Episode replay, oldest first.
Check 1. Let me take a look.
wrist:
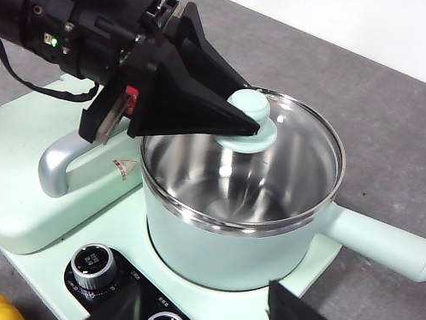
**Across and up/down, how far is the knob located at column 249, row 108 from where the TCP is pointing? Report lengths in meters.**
Shift it 0.032 m right and 0.036 m up.

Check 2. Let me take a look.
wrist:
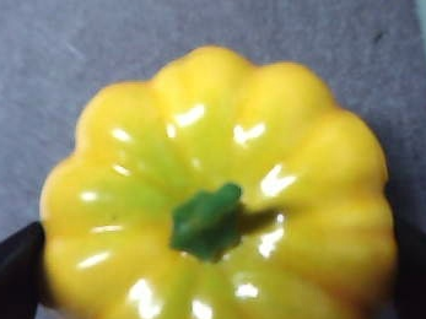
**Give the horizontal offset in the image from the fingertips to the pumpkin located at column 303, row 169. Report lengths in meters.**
0.017 m right, approximately.

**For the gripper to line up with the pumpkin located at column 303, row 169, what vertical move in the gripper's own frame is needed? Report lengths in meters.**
Target offset 0.020 m up.

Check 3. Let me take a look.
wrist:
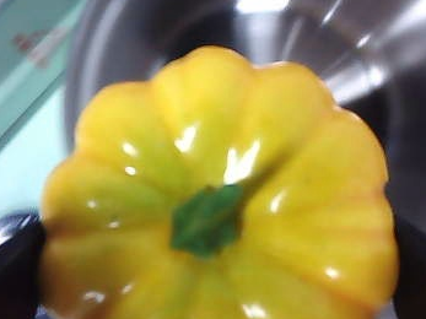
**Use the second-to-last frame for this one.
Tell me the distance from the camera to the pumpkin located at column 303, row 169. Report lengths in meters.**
0.111 m, roughly.

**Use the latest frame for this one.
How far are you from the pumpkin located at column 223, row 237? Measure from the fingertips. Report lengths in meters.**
Looks like 0.015 m.

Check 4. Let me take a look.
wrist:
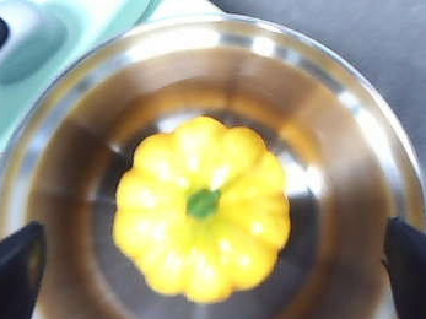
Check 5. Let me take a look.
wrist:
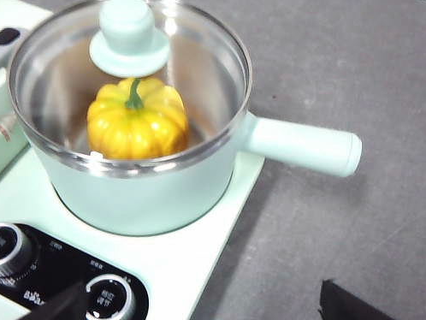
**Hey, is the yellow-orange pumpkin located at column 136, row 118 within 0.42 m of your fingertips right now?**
Yes.

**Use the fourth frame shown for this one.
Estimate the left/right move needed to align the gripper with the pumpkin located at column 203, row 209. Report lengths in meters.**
That's 0.005 m left.

